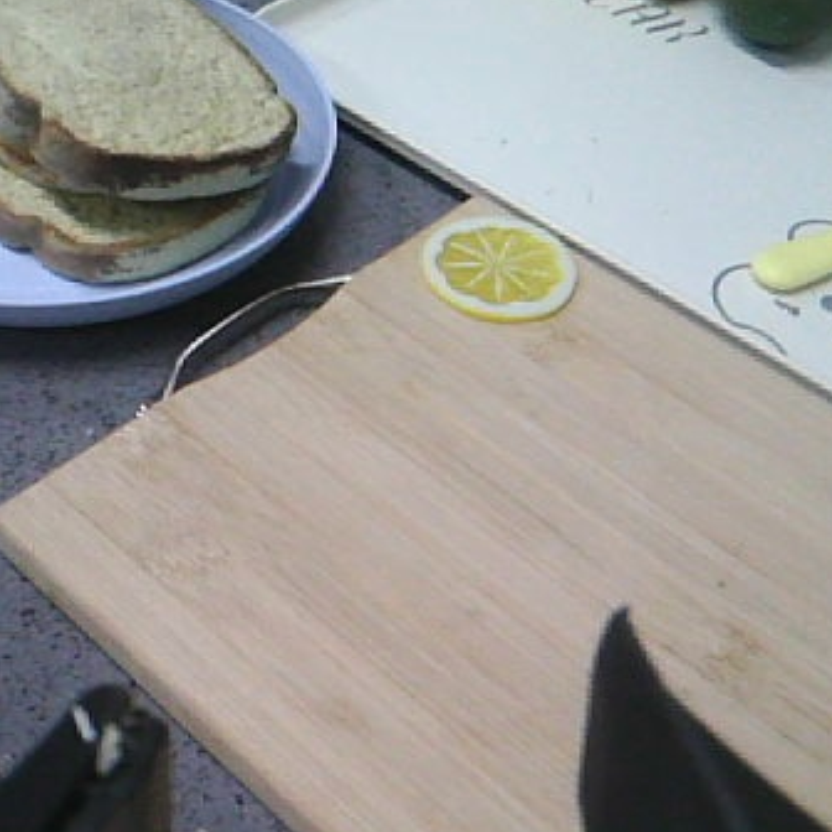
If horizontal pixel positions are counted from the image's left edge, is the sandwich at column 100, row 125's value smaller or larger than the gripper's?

Smaller

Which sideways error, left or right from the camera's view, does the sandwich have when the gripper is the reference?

Left

